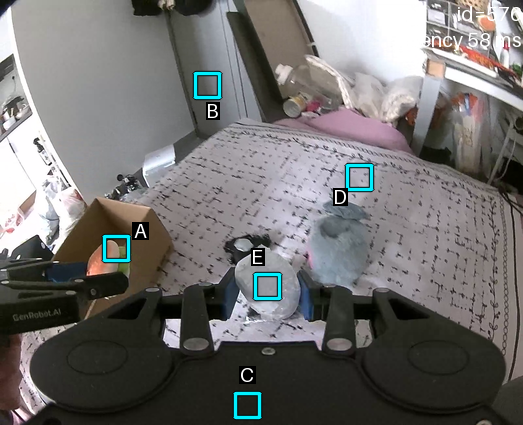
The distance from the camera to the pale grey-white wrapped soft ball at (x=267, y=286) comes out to 4.8 in.
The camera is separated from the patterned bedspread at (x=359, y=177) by 17.6 in.
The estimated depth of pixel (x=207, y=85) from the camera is 51.8 in.
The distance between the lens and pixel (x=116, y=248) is 7.1 in.
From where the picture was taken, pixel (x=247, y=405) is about 1.5 in away.
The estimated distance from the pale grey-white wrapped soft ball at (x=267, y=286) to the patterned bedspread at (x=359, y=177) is 15.3 in.
